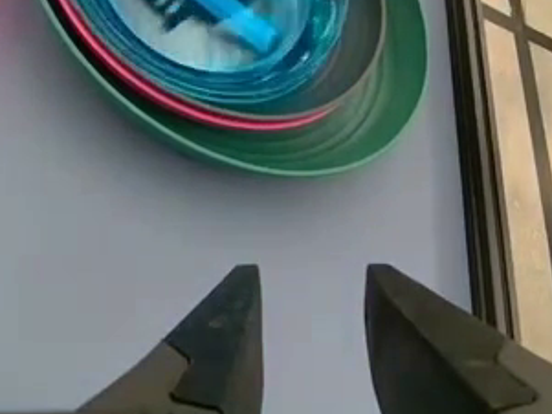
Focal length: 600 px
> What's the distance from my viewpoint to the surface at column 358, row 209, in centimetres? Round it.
37
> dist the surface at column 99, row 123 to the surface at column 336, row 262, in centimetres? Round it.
15
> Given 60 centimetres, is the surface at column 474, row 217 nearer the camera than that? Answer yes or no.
yes
